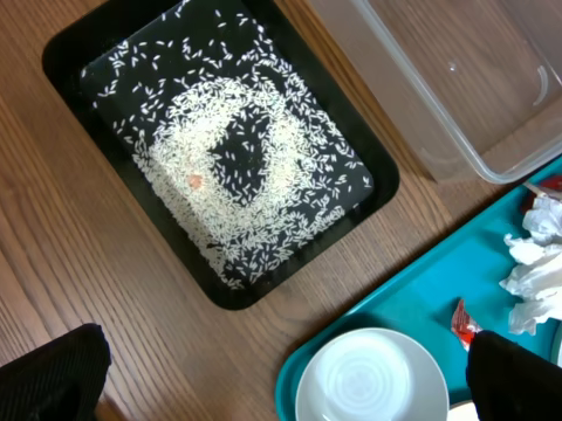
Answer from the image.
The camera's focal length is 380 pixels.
**How far away from the fingertips is the small white bowl seen at (372, 379) (mm)?**
280 mm

